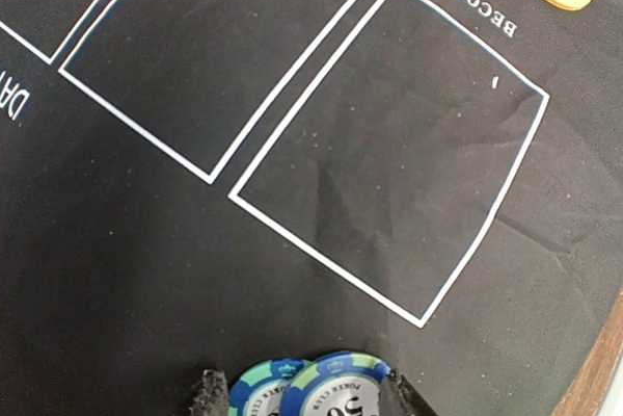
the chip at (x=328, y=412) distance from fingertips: 11mm
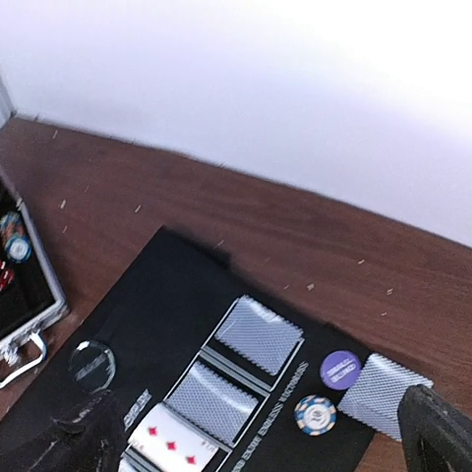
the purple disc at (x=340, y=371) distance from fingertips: 301mm
